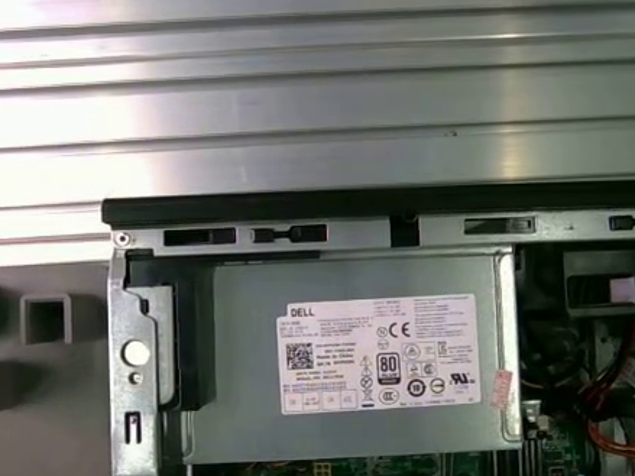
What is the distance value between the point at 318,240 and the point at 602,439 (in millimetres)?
235

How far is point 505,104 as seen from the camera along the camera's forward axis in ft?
1.289

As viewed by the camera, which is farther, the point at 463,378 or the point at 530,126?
the point at 530,126

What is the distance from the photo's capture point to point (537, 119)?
39.2 cm

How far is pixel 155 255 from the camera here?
0.211 meters

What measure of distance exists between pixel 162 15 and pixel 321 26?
108 millimetres

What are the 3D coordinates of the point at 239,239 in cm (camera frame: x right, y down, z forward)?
(-2.9, 0.1, 21.3)

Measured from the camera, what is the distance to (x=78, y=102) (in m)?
0.390

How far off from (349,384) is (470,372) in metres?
0.047

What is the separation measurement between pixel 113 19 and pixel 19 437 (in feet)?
0.933

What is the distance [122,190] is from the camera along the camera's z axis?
1.259 feet

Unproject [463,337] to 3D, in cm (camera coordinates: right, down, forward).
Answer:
(5.7, 3.9, 21.9)

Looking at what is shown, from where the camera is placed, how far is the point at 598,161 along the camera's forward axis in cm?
38.9

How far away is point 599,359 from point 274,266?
243 mm

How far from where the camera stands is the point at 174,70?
1.288ft

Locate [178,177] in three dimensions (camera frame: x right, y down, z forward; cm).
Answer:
(-9.2, -4.0, 38.5)

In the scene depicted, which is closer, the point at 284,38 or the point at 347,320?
the point at 347,320

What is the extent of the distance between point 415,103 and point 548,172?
101 millimetres

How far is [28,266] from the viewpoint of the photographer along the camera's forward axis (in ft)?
1.231

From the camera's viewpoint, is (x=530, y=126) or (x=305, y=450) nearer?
(x=305, y=450)

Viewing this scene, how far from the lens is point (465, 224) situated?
0.215 meters
